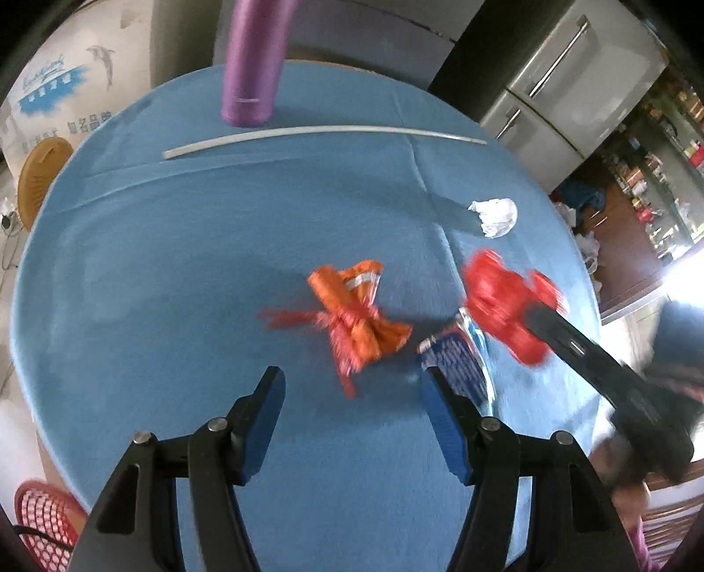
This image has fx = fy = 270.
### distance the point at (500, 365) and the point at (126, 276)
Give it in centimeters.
31.6 centimeters

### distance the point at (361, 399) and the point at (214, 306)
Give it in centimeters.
11.3 centimeters

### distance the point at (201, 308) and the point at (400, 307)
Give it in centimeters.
14.3 centimeters

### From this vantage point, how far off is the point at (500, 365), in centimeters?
21.9 centimeters

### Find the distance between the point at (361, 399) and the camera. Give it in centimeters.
16.8 centimeters

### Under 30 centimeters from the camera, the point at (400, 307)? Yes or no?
yes

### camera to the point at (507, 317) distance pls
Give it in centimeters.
14.3 centimeters

